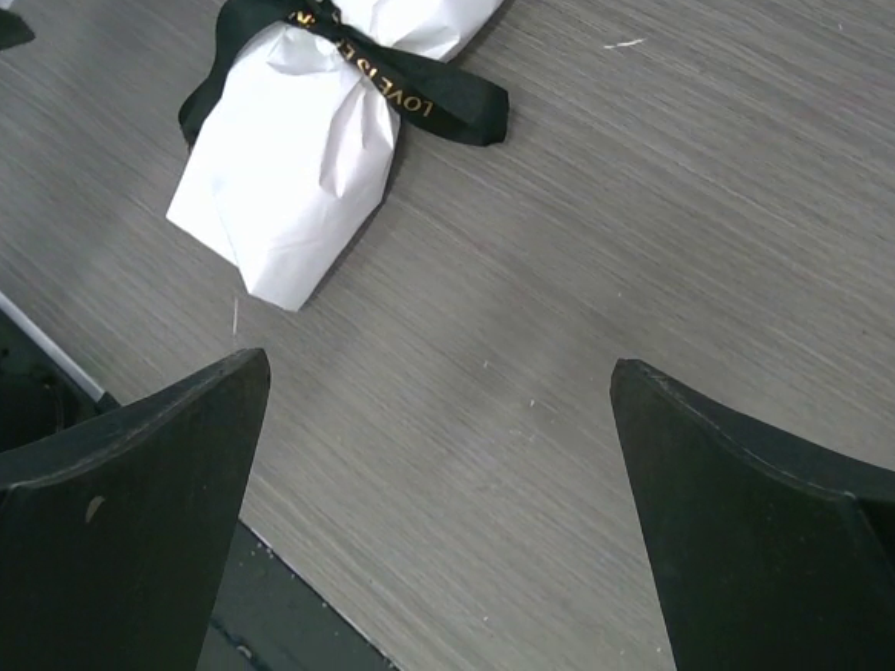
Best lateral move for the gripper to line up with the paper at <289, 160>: left.
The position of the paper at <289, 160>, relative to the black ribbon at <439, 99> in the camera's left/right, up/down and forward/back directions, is 7.9 cm to the left, 3.6 cm down and 1.1 cm back.
